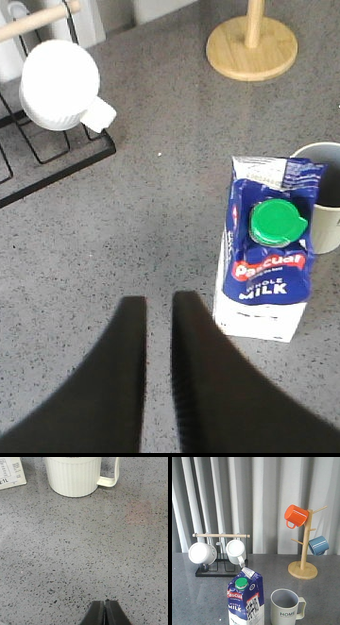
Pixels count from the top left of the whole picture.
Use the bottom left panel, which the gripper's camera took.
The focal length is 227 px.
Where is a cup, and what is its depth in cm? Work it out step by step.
Location: (73, 472)
Edges: (47, 477), (118, 477)
Size in pixels = 118 - 47 = 71 px
Physical size ~ 9.9 cm
Distance from the camera = focal length * physical size / size in pixels = 227 * 9.9 / 71 = 31.7 cm
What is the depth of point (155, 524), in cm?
31.0
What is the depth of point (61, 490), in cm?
32.0
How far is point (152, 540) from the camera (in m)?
0.293
